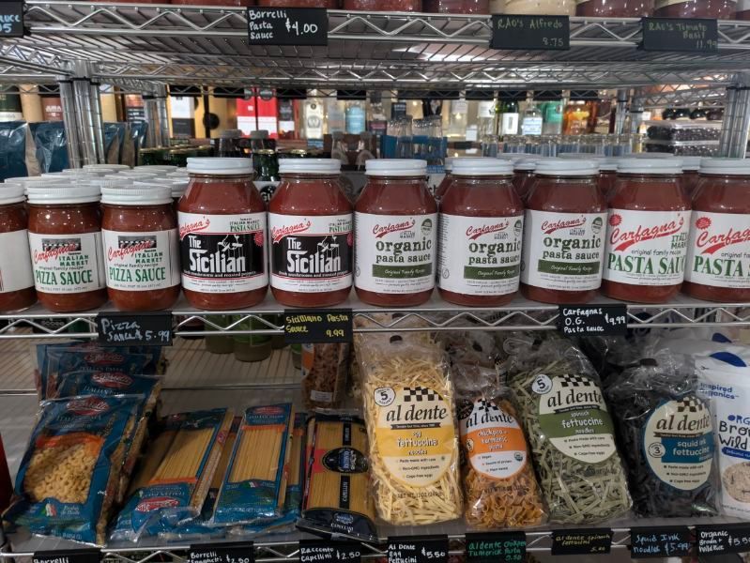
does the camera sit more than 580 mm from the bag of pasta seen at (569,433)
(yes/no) Yes
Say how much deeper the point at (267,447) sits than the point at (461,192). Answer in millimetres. 159 mm
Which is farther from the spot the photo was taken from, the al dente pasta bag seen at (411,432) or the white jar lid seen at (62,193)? The al dente pasta bag
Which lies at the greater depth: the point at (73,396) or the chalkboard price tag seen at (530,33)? The point at (73,396)
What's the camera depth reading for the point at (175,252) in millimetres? 744 mm
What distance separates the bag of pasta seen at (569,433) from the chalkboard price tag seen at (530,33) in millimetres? 453 mm
